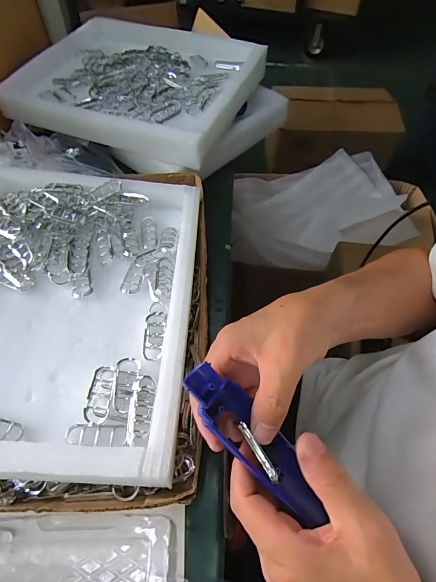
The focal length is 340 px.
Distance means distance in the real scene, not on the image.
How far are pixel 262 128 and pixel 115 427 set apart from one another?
1.762ft

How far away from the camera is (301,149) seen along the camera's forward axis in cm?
155.8

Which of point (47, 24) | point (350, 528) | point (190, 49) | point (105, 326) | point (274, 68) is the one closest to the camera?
point (350, 528)

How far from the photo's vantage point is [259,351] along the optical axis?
251mm

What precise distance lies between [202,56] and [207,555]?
715 millimetres

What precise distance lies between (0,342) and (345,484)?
0.325 metres

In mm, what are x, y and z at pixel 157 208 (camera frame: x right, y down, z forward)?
(-79, -107, 448)

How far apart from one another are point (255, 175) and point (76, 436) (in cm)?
101.2

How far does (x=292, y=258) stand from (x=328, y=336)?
63.7 centimetres

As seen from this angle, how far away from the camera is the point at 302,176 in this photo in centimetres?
111.3

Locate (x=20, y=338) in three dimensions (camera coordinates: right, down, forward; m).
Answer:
(-0.195, 0.048, 0.332)

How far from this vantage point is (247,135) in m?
0.584

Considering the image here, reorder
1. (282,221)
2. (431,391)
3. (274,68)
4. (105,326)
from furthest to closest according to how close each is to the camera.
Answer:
(274,68), (282,221), (105,326), (431,391)

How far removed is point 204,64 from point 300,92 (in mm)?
1119

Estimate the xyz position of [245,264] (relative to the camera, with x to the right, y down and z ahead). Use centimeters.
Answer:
(7.1, -6.7, 88.2)

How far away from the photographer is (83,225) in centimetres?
41.1

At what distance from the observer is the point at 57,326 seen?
0.342 meters

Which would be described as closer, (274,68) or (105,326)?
(105,326)

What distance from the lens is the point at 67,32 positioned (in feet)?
2.282

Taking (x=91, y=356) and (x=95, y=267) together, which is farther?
(x=95, y=267)

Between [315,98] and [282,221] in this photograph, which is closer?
[282,221]

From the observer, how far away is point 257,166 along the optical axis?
1630 millimetres

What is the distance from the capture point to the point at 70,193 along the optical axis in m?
0.428
